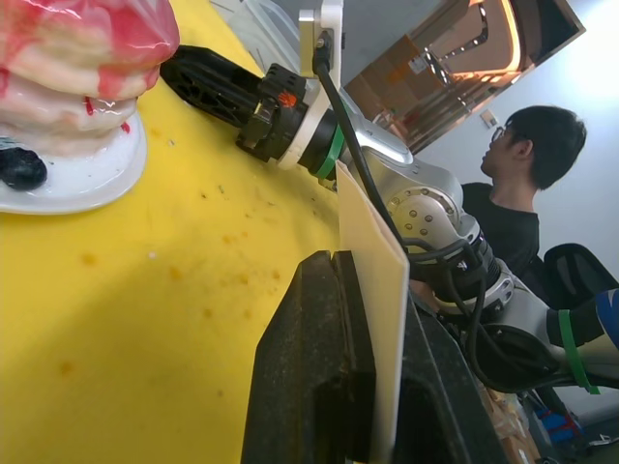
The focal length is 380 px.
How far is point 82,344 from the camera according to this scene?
0.116 metres

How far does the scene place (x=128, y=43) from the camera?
0.119m

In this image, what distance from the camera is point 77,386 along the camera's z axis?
0.109 m

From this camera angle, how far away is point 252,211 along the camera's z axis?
0.793 feet

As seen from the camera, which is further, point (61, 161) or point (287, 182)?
point (287, 182)

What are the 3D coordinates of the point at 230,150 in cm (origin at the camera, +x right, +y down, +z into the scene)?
(-5.6, -5.7, 26.5)

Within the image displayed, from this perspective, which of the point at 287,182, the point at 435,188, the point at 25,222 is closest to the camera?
the point at 25,222

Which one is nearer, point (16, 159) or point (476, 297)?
point (16, 159)

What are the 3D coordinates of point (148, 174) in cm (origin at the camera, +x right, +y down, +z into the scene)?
(-7.9, -2.8, 18.5)

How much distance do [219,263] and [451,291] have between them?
0.187 m

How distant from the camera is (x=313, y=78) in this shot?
0.792ft

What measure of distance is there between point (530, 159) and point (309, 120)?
95.2 centimetres

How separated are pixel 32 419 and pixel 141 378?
32mm

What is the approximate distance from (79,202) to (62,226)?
0.036 feet

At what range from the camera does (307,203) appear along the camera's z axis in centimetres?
31.4

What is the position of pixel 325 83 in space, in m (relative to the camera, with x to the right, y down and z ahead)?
(0.008, -0.084, 0.215)

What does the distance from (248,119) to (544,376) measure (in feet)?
0.952

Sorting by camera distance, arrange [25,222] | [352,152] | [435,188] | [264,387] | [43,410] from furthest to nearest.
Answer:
[435,188]
[352,152]
[25,222]
[43,410]
[264,387]

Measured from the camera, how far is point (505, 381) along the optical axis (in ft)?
0.989

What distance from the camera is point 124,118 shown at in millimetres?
148

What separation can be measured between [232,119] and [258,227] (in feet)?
0.269

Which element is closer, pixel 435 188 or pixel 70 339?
pixel 70 339

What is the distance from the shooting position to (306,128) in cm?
25.4
